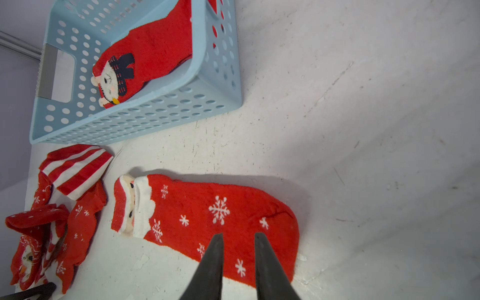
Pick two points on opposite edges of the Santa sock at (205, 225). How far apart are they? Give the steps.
Physical size ≈ 8.0 cm
Endpoints: (194, 259), (220, 184)
Size in the image = sqrt((220 - 194)^2 + (259 - 184)^2) = 79 px
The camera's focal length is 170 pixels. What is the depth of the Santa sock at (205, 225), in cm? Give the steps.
Depth = focal length * physical size / size in the image = 170 * 8.0 / 79 = 17.2 cm
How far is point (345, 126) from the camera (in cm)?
13.5
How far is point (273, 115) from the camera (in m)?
0.16
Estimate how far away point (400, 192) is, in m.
0.12
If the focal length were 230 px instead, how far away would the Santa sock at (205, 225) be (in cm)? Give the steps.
Depth = focal length * physical size / size in the image = 230 * 8.0 / 79 = 23.3 cm
